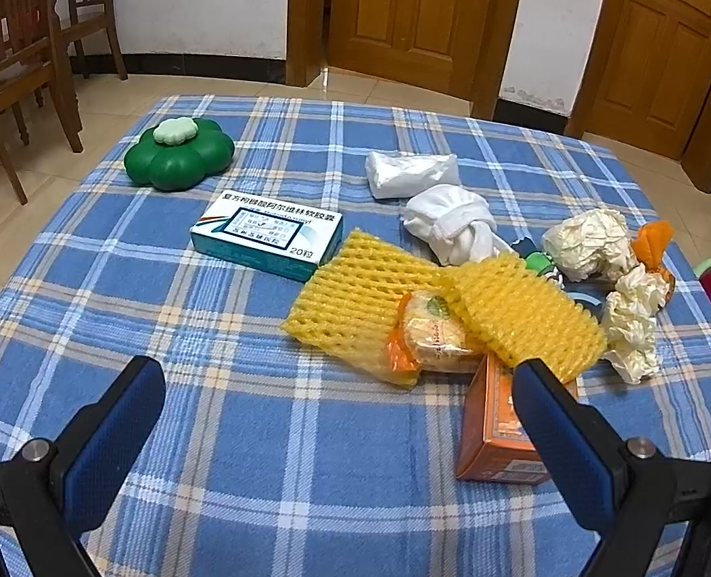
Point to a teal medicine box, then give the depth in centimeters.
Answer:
(268, 234), 25.3 centimeters

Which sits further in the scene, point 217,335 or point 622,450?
point 217,335

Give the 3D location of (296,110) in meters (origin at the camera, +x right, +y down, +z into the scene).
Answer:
(-0.063, -0.191, 0.416)

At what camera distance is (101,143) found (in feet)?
4.524

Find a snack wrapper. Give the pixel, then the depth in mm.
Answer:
[431, 335], 196 mm

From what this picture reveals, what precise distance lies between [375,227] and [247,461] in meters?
0.183

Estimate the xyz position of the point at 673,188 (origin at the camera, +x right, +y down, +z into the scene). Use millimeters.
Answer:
(1564, -430, 1553)

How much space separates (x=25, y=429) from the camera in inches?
6.44

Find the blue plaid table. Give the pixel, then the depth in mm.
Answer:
(211, 470), 173 mm

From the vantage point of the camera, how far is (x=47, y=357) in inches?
7.69

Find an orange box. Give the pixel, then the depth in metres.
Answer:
[495, 430], 0.154 metres

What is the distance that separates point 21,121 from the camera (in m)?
1.250

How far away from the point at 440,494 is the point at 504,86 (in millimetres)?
1817

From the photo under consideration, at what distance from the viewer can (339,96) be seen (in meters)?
1.749

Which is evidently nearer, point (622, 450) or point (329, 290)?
point (622, 450)

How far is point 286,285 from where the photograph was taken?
9.95 inches

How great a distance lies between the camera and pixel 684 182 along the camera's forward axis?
1.616m

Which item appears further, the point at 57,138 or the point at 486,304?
the point at 57,138

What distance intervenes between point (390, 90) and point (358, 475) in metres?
1.959

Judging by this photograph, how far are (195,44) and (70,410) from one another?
2.106 metres

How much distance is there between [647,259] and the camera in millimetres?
244

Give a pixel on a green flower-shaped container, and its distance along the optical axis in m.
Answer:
(177,156), 0.295 m
